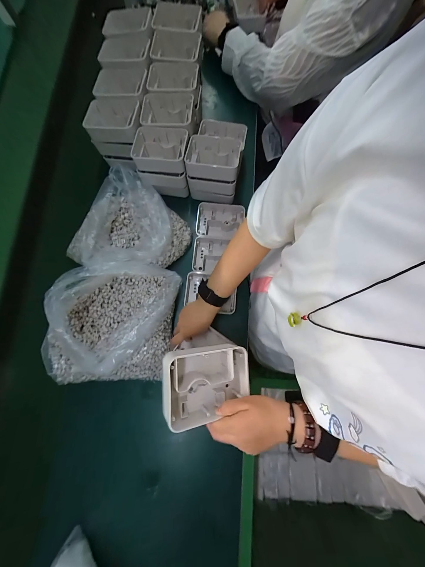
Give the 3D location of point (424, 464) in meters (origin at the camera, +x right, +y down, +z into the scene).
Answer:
(0.149, 0.127, 0.147)

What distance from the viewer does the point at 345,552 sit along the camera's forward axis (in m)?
0.54

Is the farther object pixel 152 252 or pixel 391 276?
pixel 152 252

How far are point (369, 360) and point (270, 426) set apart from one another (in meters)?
0.18

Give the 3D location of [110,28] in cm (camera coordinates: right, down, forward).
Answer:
(-26.4, -66.2, 54.1)

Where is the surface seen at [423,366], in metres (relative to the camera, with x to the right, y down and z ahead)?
(0.141, 0.055, 0.140)

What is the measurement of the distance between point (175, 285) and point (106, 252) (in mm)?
183

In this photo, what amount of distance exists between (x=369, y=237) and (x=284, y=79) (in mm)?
640

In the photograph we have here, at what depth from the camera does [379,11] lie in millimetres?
436

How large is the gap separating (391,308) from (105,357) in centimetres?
47.0

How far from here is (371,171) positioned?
0.523 feet

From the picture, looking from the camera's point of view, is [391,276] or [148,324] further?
[148,324]

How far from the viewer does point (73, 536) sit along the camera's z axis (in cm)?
43.9

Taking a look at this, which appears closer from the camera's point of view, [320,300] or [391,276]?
[391,276]

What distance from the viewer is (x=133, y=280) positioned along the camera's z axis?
0.50m

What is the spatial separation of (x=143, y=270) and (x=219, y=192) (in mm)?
288

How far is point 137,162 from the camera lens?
50.4 centimetres

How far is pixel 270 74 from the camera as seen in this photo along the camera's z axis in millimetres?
556

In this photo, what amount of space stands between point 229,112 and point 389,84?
0.72m

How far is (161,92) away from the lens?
1.735 ft

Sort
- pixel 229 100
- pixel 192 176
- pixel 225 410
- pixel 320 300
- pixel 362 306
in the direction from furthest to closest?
pixel 229 100
pixel 192 176
pixel 225 410
pixel 320 300
pixel 362 306

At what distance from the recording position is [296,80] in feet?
1.81

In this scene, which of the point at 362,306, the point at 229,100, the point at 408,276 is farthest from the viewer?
the point at 229,100
